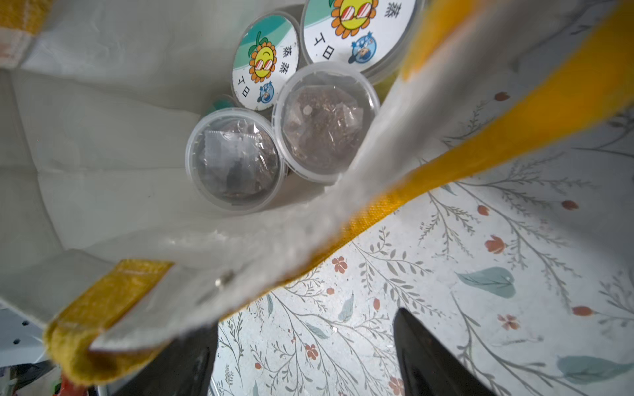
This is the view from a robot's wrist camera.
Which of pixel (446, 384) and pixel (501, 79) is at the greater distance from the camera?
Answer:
Pixel (501, 79) is more distant.
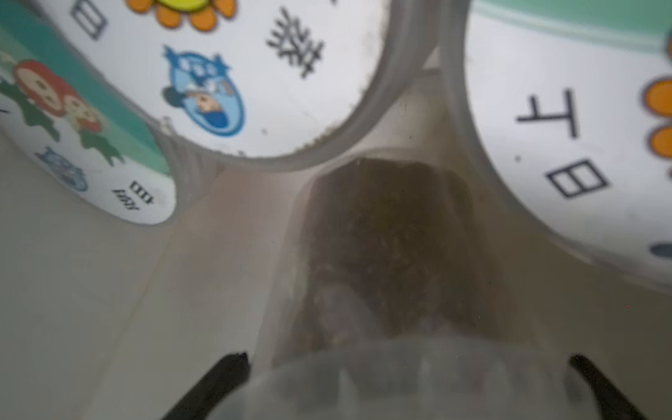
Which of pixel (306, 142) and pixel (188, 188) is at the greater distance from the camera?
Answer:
Pixel (188, 188) is more distant.
